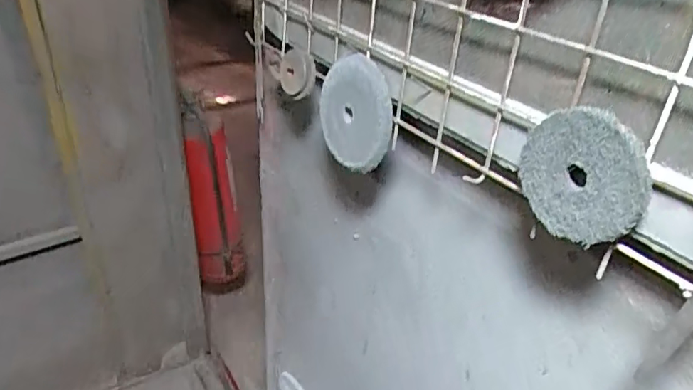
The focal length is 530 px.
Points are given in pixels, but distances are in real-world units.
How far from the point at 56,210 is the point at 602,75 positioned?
1.421 meters

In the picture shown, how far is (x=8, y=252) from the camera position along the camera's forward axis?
45.81 inches

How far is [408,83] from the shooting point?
48.0 centimetres

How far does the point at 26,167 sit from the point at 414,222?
44.37 inches

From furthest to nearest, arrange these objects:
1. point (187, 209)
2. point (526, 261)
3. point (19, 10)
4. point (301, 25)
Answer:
point (187, 209), point (19, 10), point (301, 25), point (526, 261)

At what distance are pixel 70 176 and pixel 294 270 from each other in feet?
2.555

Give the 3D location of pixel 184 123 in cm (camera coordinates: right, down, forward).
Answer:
(-44.3, -19.5, 146.2)

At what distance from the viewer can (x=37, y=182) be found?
136.4 centimetres

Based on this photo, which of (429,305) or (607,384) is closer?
(607,384)

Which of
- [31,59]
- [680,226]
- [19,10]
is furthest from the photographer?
[31,59]

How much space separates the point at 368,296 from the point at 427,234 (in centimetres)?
16.3

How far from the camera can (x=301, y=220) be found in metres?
0.829

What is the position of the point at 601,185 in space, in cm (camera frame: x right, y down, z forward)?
(16.0, -0.6, 33.7)

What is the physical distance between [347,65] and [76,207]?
1.119 m

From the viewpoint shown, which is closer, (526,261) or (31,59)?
(526,261)

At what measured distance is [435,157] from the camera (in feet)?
1.576

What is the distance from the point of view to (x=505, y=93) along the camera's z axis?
0.403 meters

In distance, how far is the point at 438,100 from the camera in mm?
463

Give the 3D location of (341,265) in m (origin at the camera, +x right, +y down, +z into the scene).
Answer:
(-0.008, 0.099, 0.758)

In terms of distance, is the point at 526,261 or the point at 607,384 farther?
the point at 526,261

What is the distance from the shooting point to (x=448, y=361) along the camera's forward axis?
2.281 feet

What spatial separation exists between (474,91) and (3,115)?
1.212m

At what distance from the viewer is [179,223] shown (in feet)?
5.289
